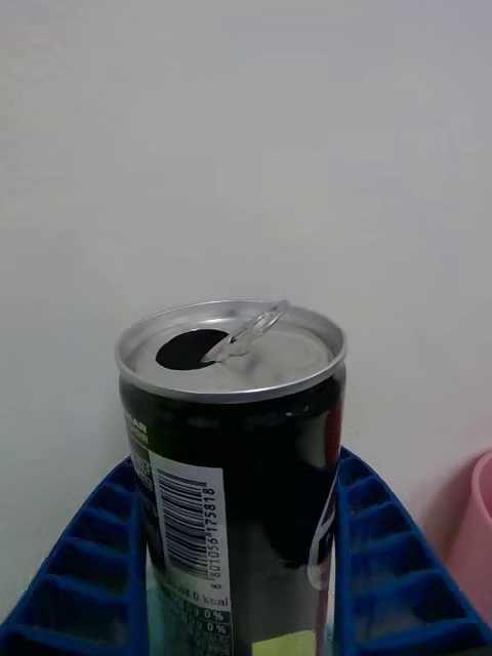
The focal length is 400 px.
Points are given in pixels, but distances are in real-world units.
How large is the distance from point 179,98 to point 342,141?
0.252 feet

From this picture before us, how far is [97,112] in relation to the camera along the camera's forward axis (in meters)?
0.16

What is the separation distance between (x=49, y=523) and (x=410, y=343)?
0.714 ft

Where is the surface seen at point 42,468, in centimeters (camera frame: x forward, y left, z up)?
(19.1, 9.7, -6.6)

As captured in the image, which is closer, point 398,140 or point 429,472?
point 398,140

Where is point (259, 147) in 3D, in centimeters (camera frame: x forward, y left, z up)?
(18.1, -0.7, 8.2)

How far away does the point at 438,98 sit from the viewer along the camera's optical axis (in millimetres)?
191

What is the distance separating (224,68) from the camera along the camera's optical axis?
0.17 m

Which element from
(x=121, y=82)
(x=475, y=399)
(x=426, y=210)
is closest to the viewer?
(x=121, y=82)

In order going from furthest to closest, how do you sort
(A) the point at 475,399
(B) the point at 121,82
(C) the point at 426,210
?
(A) the point at 475,399 > (C) the point at 426,210 > (B) the point at 121,82

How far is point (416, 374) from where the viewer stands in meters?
0.25

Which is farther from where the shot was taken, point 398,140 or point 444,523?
point 444,523

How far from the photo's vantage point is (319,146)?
18.7 cm

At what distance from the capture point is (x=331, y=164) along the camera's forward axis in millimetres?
191

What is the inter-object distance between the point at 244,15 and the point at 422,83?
3.46 inches

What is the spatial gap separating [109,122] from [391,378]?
20.1cm

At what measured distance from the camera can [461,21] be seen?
0.607ft

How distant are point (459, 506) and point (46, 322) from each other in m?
0.34

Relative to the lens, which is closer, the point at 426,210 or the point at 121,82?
the point at 121,82

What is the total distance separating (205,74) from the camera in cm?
16.7

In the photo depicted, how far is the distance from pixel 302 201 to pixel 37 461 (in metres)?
0.18

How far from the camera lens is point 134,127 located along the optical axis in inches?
6.59

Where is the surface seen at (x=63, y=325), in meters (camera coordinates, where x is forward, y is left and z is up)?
(0.178, 0.081, 0.002)
